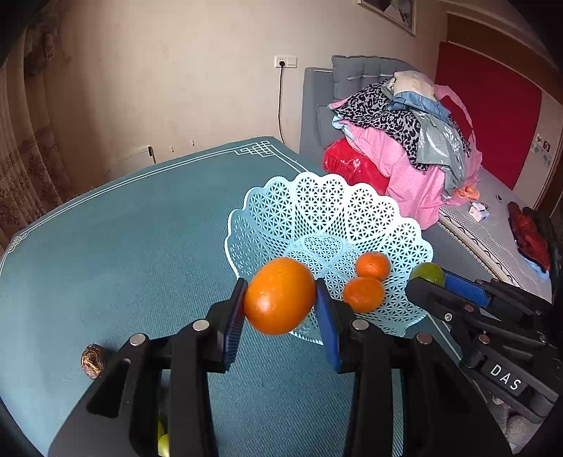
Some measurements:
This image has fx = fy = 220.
Query: Tell me how far it is between the pale blue lattice basket at 317,211 and the green fruit at 428,273.
Result: Around 6.9 in, point to point.
Query: Looking at this photo, what's the depth of the spot at 282,405?
Result: Around 5.4 in.
Query: Let me check the distance from the spot at 303,206 to the spot at 254,251.
Result: 3.7 in
Query: Calculate the distance from the spot at 193,262 to the spot at 304,409.
Result: I'd say 7.6 in.
Query: please estimate depth for the green fruit at 428,273
Result: I'd estimate 4.7 in.
Query: The pale blue lattice basket at 317,211 is further than the spot at 304,409 by how much?
Result: 5.6 in farther.
Query: What's the camera's distance to the spot at 303,206?
Result: It's about 10.8 in away.
Query: Does the spot at 193,262 appear deeper in the image than the spot at 252,387? Reply YES or NO.
Result: YES
